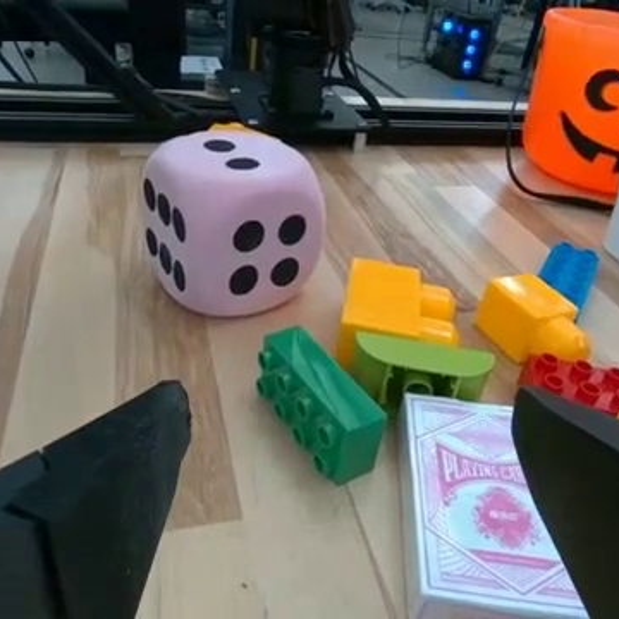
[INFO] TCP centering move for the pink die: left by 44 millimeters; up by 3 millimeters
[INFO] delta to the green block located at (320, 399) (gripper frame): left by 3 millimeters; down by 53 millimeters; forward by 97 millimeters
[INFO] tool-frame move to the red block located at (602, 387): right by 130 millimeters; down by 68 millimeters; forward by 134 millimeters
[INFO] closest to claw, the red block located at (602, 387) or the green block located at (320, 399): the green block
